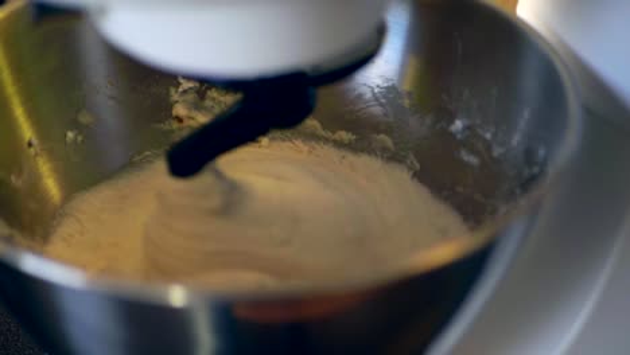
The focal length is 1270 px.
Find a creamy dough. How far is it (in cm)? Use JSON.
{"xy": [255, 218], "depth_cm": 51.4}
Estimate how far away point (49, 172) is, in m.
0.540
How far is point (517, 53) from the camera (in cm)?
46.8
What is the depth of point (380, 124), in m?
0.573
